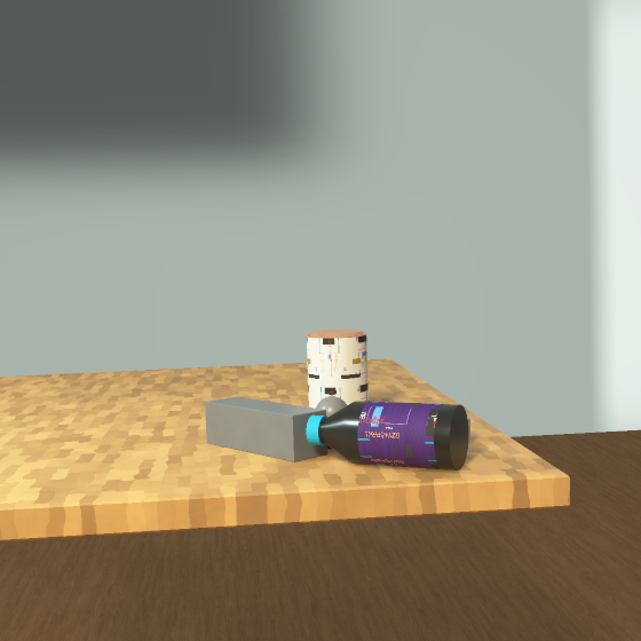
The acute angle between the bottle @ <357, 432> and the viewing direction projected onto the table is 65 deg.
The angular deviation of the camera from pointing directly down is 86 deg.
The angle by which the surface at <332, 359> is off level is 90 deg.
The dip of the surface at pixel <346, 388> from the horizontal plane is 90 deg.
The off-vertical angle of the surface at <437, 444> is 3 deg.
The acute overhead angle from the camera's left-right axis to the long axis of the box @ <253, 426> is 48 deg.
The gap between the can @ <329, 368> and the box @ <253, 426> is 0.113 meters.
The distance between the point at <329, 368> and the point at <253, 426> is 0.179 meters.
